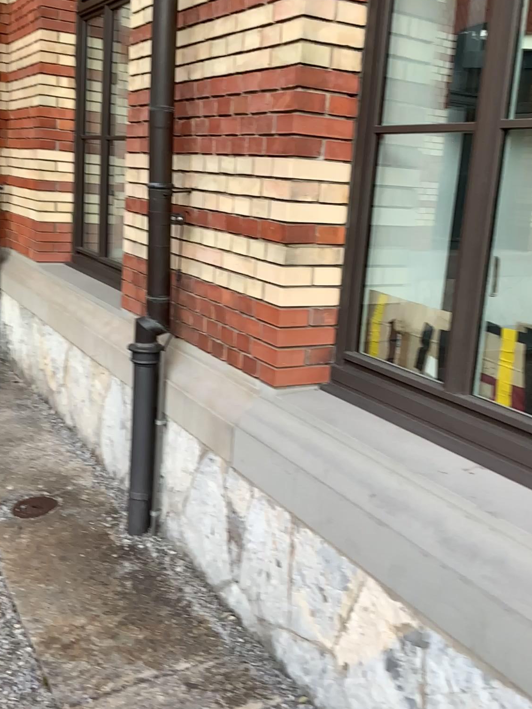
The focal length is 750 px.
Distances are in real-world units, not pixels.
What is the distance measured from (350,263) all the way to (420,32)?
0.87 m

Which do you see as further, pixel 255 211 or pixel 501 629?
pixel 255 211

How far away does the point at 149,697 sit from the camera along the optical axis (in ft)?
7.48

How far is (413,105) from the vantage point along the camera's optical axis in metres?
2.65

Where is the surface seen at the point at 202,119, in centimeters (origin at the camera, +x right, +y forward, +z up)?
(-25, 287, 91)

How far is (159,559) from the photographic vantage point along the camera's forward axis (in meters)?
3.04

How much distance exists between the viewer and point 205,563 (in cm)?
286

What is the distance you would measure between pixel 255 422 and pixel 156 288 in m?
0.81

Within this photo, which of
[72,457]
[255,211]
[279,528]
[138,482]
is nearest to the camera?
[279,528]

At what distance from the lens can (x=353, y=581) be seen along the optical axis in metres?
2.08

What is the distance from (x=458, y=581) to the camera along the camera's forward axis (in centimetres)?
172

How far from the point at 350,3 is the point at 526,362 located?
1.28 metres

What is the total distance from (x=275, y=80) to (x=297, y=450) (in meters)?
1.24

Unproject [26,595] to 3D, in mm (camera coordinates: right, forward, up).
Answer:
(-862, 2756, -863)

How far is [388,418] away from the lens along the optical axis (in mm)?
2350

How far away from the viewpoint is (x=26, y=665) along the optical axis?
2.42m

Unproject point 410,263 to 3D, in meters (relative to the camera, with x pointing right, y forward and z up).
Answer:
(0.55, 2.82, 0.34)

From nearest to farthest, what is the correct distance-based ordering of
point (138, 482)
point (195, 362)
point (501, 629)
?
point (501, 629)
point (195, 362)
point (138, 482)

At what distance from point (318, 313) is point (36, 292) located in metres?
2.84

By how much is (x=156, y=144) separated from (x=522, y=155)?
138 centimetres

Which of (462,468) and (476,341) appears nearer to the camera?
(462,468)

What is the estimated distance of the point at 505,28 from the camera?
6.87 ft

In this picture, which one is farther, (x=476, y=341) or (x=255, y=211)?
(x=255, y=211)
